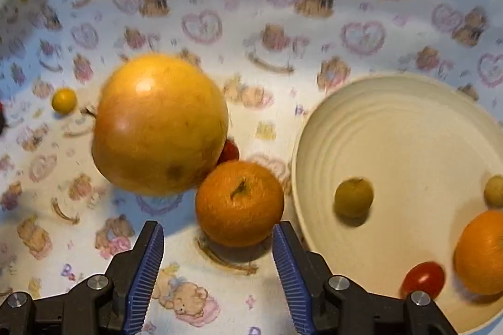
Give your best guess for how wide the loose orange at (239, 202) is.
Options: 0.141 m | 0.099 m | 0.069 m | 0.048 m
0.048 m
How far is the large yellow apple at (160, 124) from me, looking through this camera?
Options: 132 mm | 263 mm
132 mm
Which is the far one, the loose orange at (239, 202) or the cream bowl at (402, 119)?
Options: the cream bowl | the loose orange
the cream bowl
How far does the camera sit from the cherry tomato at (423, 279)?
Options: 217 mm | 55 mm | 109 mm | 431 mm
109 mm
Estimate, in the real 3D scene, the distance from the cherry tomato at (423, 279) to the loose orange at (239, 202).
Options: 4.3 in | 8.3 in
4.3 in
